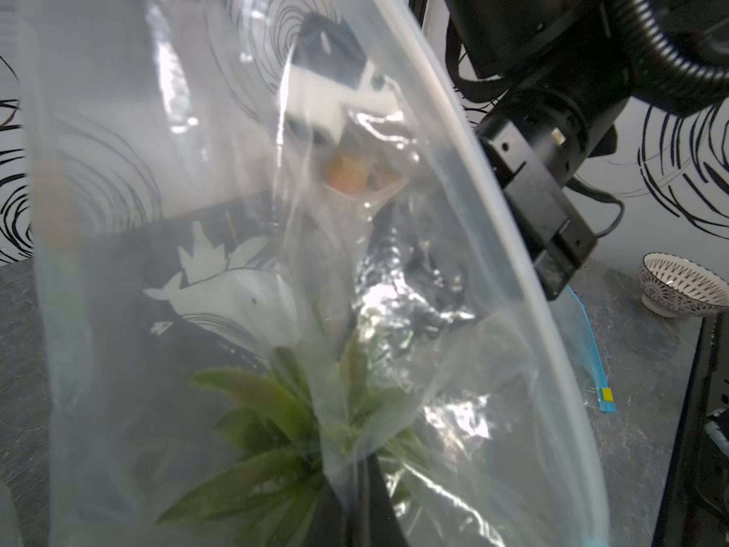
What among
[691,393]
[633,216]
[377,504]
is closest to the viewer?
[377,504]

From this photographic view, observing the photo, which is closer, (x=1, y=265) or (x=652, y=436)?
(x=652, y=436)

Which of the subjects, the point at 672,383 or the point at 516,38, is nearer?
the point at 516,38

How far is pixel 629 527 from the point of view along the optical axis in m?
0.280

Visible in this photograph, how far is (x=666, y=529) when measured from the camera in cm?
28.3

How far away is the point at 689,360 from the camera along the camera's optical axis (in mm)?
438

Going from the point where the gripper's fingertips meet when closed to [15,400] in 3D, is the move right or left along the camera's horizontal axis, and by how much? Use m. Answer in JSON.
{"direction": "left", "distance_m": 0.337}

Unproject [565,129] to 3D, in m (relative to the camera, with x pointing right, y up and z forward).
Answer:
(0.096, 0.065, 0.152)

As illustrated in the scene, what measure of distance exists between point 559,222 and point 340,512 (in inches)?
4.70

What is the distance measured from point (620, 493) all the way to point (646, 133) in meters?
0.530

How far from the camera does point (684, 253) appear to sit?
0.551 meters

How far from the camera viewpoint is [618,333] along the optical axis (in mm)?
459

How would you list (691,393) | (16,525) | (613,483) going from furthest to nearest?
1. (691,393)
2. (613,483)
3. (16,525)

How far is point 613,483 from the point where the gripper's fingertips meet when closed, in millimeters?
353

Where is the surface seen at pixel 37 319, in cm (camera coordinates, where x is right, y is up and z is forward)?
(-39.5, -5.1, 35.0)

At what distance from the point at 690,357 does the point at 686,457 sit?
0.572 feet

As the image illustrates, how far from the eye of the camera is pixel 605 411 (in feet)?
1.187

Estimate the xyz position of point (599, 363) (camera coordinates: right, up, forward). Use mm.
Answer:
(288, -104, 387)

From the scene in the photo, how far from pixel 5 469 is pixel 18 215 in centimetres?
35.0

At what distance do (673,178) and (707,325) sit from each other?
0.227 m

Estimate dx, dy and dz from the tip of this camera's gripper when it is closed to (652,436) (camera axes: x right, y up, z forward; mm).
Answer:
(320, -116, 253)

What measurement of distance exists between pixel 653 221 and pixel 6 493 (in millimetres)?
905

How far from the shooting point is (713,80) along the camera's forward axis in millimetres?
138

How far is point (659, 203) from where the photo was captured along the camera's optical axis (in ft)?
1.814

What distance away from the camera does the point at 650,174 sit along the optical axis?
549mm

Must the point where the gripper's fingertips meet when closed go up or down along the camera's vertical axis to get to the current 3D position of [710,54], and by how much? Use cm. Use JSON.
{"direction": "up", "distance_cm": 13.8}

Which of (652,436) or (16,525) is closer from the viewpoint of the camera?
(16,525)
